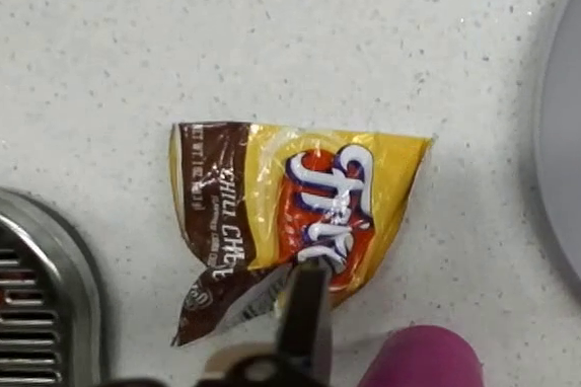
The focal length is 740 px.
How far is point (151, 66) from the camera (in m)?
0.372
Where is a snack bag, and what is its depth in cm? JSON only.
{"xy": [290, 195], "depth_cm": 35.2}
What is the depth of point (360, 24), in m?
0.350
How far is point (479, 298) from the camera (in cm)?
37.7
